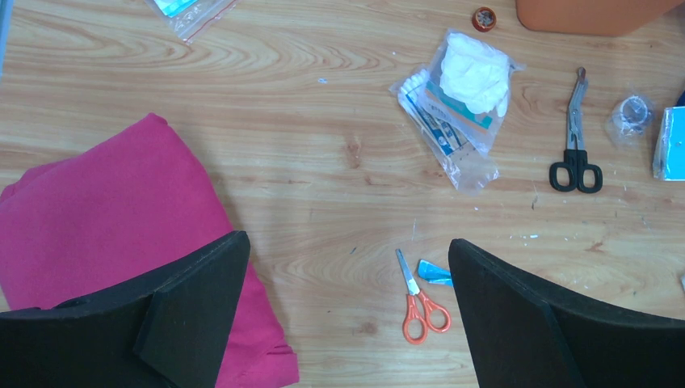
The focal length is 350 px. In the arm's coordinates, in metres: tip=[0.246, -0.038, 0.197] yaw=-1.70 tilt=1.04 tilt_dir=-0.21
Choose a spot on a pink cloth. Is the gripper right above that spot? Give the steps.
Pink cloth: at (107, 212)
Where the gripper would land: (321, 247)
Gap right in the image ≈ -0.164 m
Gap up in the image ≈ 0.021 m
Image right, in the arm's axes = (cos(yaw), sin(yaw)) = (cos(-1.70), sin(-1.70)) = (-0.129, -0.992)
Image up, in the arm's axes = (-sin(yaw), cos(yaw)) = (0.992, -0.129)
Move = gap right × image right + gap up × image up = -0.164 × (-0.129, -0.992) + 0.021 × (0.992, -0.129) = (0.042, 0.160) m
New position = tip + move = (0.246, -0.038) + (0.042, 0.160) = (0.288, 0.122) m
Distance to move = √(0.042² + 0.160²) = 0.165 m
Lined up (within 0.02 m)? 0.165 ≥ 0.02, so no
